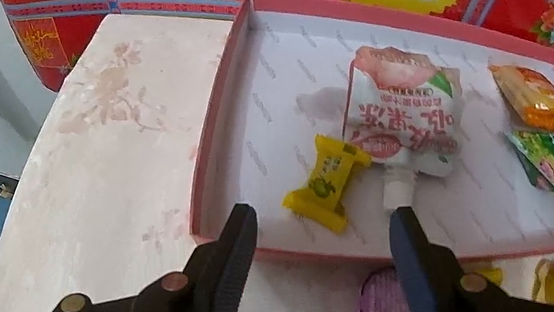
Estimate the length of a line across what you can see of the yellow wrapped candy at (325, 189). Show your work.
Physical span ≈ 4.5 cm
Edges: (312, 219), (348, 143)
Span in the image = sqrt((348 - 312)^2 + (219 - 143)^2) = 84 px
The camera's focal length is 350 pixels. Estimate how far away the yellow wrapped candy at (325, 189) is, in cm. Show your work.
Distance = focal length * physical span / span in the image = 350 * 4.5 / 84 = 18.8 cm
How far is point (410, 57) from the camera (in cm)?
21.2
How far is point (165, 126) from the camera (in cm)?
19.8
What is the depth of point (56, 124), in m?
0.182
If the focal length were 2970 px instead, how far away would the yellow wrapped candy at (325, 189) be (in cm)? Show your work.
Distance = focal length * physical span / span in the image = 2970 * 4.5 / 84 = 159.1 cm
